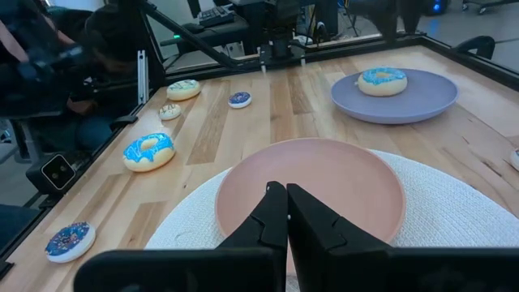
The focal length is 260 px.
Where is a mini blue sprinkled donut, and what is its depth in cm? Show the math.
Location: (150, 151)
Edges: (125, 164), (171, 141)
Span in the image = √((171 - 125)² + (164 - 141)²) = 51 px
Physical span ≈ 7.8 cm
Depth = focal length × physical span / span in the image = 260 × 7.8 / 51 = 39.8 cm
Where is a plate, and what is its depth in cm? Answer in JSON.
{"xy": [427, 96], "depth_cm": 44.0}
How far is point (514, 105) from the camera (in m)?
0.39
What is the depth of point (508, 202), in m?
0.26
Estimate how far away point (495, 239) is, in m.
0.23
